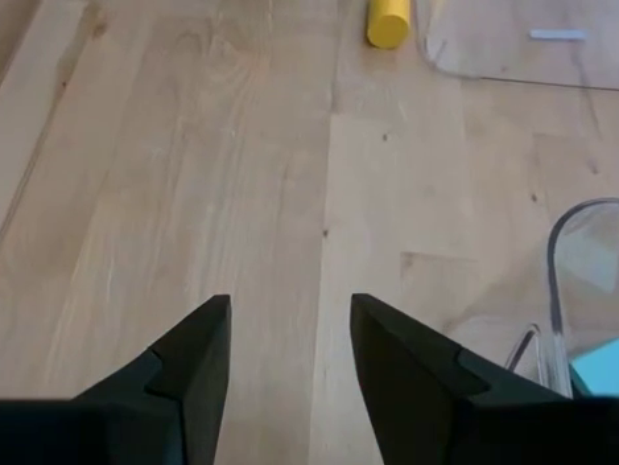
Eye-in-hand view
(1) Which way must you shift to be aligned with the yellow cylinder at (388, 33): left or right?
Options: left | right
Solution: right
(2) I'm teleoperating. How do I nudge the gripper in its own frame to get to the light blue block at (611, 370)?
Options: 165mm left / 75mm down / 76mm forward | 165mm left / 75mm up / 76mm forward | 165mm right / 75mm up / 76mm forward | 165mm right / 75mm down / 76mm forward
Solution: 165mm right / 75mm down / 76mm forward
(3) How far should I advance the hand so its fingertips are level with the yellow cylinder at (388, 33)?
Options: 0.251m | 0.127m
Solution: 0.251m
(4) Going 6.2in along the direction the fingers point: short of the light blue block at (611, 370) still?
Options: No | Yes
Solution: No
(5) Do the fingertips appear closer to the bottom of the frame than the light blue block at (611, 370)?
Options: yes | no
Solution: no
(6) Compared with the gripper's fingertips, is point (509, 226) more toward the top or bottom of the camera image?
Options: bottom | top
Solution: top
